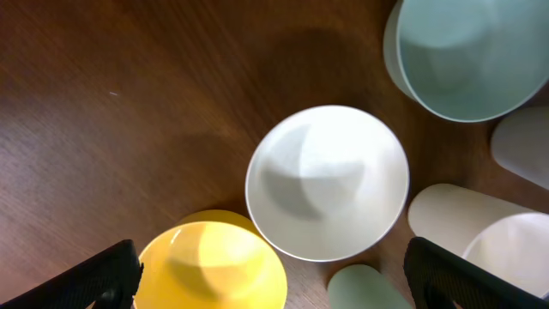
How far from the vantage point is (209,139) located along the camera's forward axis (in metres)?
0.235

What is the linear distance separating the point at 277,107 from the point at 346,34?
8.0 cm

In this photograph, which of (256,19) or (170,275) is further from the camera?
(170,275)

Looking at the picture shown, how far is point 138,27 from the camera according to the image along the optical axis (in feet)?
0.692

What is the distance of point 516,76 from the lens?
21.4 centimetres

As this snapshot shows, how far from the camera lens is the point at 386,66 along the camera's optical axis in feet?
0.754

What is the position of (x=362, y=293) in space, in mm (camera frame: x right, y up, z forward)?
(72, -116, 231)

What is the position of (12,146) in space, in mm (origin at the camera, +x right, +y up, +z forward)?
(-216, 7, 226)

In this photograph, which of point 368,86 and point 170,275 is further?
point 170,275

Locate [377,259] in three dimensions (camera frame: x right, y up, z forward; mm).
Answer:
(101, -103, 274)

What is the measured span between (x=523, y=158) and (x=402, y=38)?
0.136 m

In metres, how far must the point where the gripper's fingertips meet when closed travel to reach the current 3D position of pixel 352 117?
0.143

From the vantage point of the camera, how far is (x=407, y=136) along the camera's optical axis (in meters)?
0.246

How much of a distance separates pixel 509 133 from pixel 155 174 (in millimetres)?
304

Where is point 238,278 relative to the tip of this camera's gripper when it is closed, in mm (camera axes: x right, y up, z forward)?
(-35, -85, 172)

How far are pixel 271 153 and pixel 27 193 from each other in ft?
0.696

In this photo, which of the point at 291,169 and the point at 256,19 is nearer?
the point at 256,19

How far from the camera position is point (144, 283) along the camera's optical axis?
0.744 feet

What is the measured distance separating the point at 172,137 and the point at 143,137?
2.4 centimetres

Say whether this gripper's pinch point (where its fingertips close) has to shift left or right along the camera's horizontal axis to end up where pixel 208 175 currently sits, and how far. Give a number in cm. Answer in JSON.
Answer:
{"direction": "left", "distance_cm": 5.7}

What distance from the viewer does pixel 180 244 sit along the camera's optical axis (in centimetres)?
25.5

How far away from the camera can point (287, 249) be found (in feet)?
0.701

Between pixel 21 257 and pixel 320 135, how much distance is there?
290 mm

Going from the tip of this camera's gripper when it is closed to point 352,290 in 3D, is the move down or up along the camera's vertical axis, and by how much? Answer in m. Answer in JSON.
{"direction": "down", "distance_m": 0.084}

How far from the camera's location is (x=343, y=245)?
227 mm
